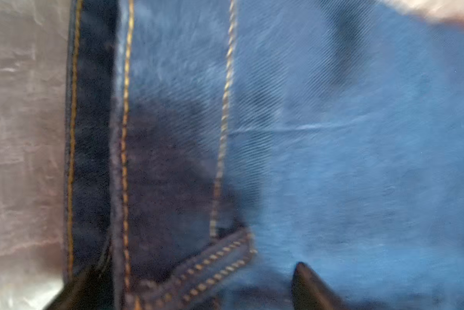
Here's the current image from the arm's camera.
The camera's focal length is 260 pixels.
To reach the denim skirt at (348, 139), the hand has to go right.
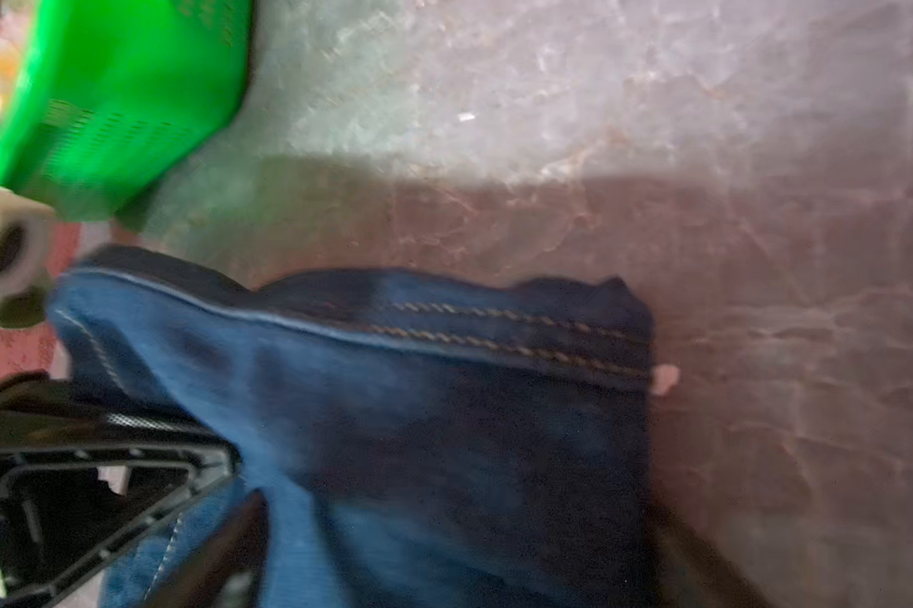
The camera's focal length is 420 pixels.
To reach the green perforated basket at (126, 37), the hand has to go left.
